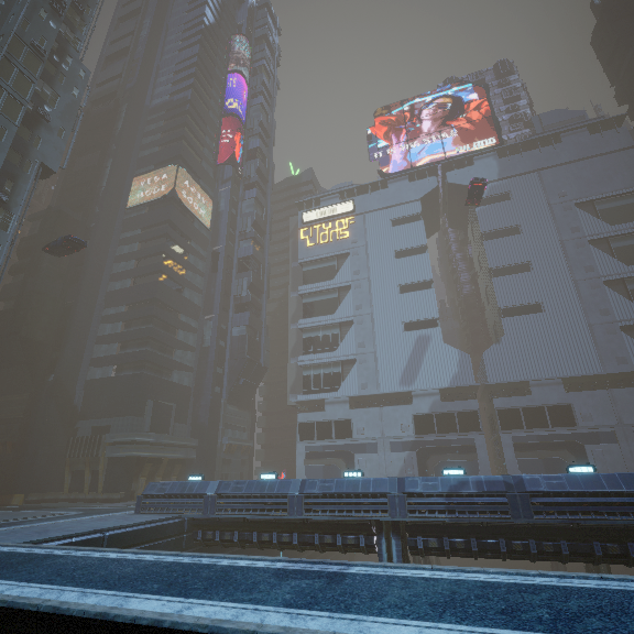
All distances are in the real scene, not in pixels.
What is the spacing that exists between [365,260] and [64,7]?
44242mm

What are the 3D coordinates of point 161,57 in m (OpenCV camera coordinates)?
(-29.03, -48.30, 68.07)

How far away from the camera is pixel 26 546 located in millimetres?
13432

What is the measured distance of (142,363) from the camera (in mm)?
41671

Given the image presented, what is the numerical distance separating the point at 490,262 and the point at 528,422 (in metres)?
21.5

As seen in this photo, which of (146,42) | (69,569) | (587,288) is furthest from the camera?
(146,42)

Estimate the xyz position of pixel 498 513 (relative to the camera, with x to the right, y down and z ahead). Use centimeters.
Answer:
(909, 987, 1717)

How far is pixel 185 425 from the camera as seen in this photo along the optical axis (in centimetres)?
4525

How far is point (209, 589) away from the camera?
7.75 metres

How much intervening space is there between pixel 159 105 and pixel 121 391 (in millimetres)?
49370

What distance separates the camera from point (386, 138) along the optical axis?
6376 cm

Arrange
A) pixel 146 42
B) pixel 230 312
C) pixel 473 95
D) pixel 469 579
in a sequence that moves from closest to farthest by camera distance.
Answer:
pixel 469 579 → pixel 230 312 → pixel 473 95 → pixel 146 42

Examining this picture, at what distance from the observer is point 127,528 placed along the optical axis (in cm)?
1850

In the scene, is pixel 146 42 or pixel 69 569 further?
pixel 146 42

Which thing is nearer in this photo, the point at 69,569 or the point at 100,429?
the point at 69,569

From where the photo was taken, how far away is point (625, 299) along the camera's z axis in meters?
41.2

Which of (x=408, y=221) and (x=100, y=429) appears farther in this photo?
(x=408, y=221)

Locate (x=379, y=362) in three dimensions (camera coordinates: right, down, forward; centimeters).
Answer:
(870, 642, 4870)

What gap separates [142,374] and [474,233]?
51.9 metres

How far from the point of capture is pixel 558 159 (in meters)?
51.1

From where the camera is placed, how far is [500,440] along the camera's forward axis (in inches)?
1610

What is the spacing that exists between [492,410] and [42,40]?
203 ft

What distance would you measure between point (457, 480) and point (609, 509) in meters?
6.58
